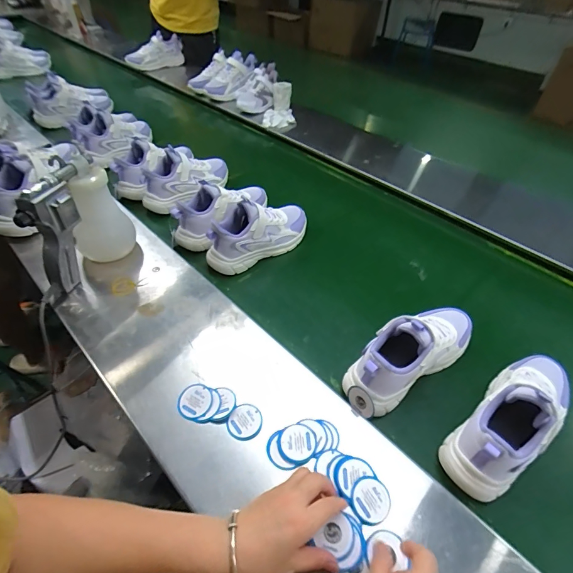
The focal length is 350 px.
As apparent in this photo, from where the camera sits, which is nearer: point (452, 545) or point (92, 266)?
point (452, 545)

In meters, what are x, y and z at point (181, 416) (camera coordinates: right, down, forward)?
(-0.143, 0.178, 0.482)

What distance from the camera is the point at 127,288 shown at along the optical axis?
0.639m

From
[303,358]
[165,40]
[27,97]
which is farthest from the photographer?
[165,40]

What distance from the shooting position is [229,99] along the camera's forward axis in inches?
50.56

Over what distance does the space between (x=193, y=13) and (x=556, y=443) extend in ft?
5.837

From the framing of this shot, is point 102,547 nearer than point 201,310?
Yes

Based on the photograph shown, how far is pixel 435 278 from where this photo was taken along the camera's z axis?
2.372 ft

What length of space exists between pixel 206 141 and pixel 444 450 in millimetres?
1302

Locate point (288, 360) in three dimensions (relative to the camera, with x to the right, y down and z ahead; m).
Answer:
(0.004, 0.118, 0.566)

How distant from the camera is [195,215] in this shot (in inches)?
28.32

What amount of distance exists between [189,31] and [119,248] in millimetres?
1267

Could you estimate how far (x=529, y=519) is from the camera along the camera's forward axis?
436mm

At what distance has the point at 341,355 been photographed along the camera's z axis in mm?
590

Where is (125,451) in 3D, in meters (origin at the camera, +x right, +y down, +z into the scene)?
(-0.361, 0.371, 0.796)

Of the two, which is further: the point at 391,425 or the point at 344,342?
the point at 344,342

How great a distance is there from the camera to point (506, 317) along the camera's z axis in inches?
25.74

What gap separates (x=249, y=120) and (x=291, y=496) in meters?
1.169

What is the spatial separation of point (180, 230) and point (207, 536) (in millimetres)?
554

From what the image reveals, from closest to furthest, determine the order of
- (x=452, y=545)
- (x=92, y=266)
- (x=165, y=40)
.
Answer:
(x=452, y=545) → (x=92, y=266) → (x=165, y=40)

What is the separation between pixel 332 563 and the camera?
1.175 feet

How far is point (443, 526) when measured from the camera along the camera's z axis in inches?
16.17

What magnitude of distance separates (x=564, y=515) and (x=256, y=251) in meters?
0.608
